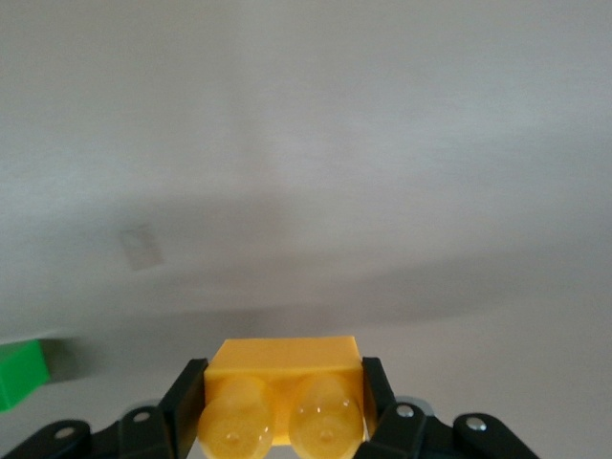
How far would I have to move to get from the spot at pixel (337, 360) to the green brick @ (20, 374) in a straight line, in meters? around 0.228 m
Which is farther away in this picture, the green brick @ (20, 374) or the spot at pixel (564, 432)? the spot at pixel (564, 432)
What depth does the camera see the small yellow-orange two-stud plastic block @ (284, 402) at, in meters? around 0.138 m
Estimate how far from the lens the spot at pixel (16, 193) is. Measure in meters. around 0.242 m
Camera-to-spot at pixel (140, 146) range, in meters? around 0.242 m
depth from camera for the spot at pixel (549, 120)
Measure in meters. around 0.253 m
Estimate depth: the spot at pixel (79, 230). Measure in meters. around 0.248 m
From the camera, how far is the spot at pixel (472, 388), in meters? around 0.281 m
